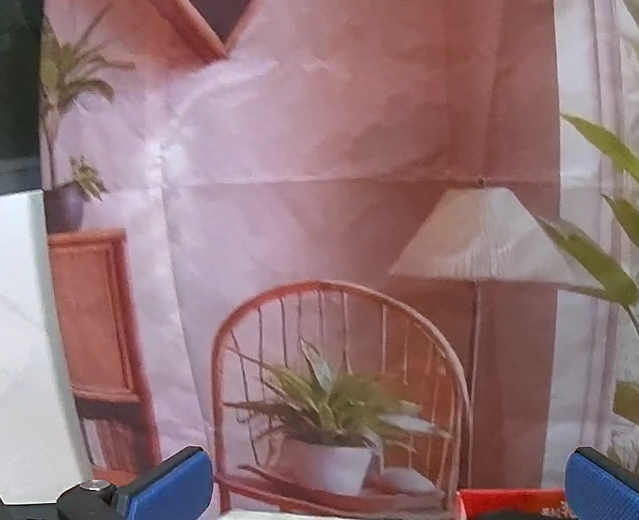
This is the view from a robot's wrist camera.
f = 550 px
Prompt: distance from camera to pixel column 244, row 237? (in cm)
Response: Approximately 79.8 centimeters.

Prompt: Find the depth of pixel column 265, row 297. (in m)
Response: Approximately 0.801 meters.

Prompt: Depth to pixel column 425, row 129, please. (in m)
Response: Approximately 0.686 meters.

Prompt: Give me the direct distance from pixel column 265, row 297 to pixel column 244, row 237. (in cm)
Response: Approximately 9.3 centimeters.

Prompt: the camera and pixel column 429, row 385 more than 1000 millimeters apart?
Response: No.

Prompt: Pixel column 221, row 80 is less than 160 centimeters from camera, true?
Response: Yes.

